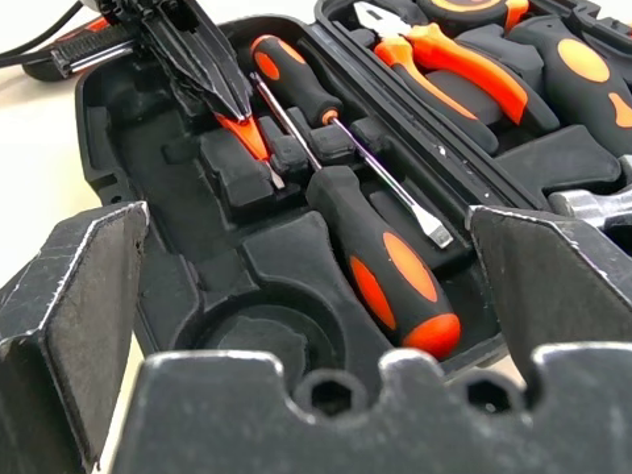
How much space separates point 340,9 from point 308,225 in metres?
0.182

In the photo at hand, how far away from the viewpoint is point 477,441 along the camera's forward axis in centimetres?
4.3

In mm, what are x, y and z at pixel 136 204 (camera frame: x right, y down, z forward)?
(-34, -6, 96)

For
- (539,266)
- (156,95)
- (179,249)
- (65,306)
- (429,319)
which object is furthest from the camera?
(156,95)

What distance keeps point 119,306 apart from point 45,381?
0.075 feet

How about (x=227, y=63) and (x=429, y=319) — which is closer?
(x=429, y=319)

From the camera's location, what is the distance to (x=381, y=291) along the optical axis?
0.632 ft

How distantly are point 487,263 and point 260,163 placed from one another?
0.155 metres

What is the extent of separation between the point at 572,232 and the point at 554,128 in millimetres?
196

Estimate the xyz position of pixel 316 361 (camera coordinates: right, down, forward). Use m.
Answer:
(0.000, 0.043, 0.186)

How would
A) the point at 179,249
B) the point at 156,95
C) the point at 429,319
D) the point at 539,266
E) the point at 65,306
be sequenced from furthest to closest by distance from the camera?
1. the point at 156,95
2. the point at 179,249
3. the point at 429,319
4. the point at 539,266
5. the point at 65,306

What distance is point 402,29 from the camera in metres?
0.303

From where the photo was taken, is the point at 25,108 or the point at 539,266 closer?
the point at 539,266

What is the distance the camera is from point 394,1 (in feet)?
1.082

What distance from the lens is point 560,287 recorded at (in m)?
0.076

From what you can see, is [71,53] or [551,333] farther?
[71,53]

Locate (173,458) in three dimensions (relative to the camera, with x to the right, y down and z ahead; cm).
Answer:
(-1.1, 1.7, 4.0)

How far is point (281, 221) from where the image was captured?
0.235 m

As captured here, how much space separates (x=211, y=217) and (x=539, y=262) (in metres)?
0.178

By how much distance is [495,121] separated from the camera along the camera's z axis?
26.1cm

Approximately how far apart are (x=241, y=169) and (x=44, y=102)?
0.566 feet

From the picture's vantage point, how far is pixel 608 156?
0.232 m

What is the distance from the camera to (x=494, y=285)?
0.099 meters
